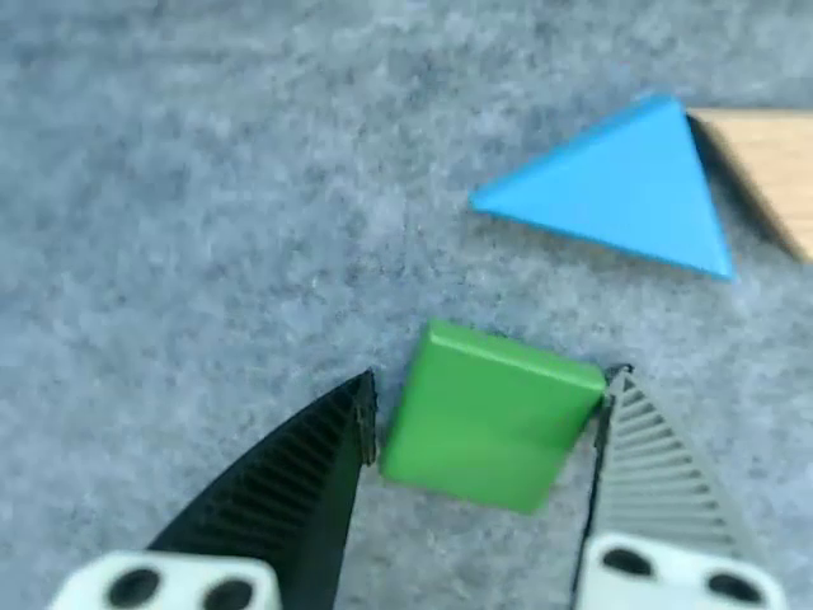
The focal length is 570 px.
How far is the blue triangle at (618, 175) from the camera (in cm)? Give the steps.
True size ≈ 2.1 cm
Endpoints: (600, 242), (637, 105)
Size in pixels = √((637 - 600)² + (242 - 105)²) = 142 px
Distance from the camera = focal length × true size / size in pixels = 570 × 2.1 / 142 = 8.4 cm
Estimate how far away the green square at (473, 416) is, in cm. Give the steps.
True size ≈ 3.4 cm
Endpoints: (404, 394), (571, 448)
Size in pixels = √((571 - 404)² + (448 - 394)²) = 176 px
Distance from the camera = focal length × true size / size in pixels = 570 × 3.4 / 176 = 11.0 cm
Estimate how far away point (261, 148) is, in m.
0.10
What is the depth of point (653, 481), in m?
0.09
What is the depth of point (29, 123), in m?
0.10
